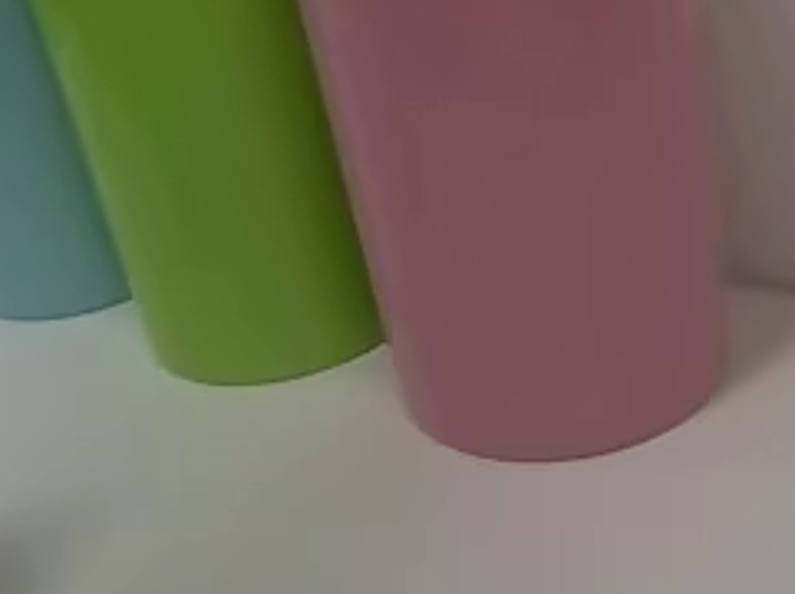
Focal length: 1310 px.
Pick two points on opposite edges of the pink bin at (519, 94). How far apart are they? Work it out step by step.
Physical size: about 14.4 cm
Edge pixels: (347, 172), (711, 129)
Apparent size = sqrt((711 - 347)^2 + (172 - 129)^2) = 367 px
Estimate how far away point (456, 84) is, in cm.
45.4
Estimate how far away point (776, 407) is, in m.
0.533
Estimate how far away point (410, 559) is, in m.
0.490
